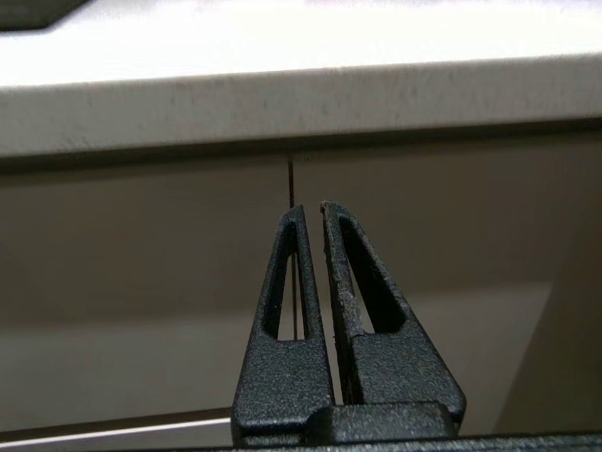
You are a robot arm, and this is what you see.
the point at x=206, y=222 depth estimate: 30cm
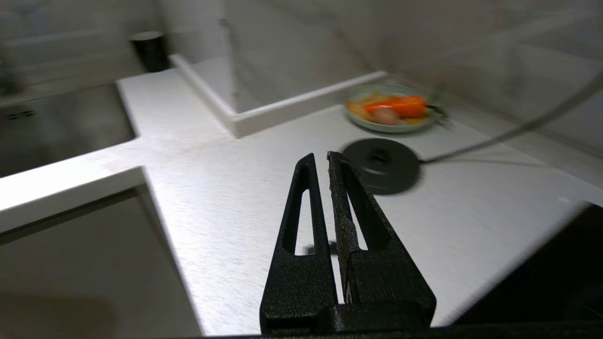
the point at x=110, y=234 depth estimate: 56cm
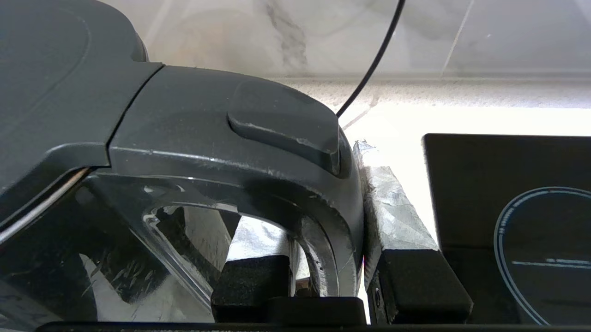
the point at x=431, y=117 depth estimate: 45cm
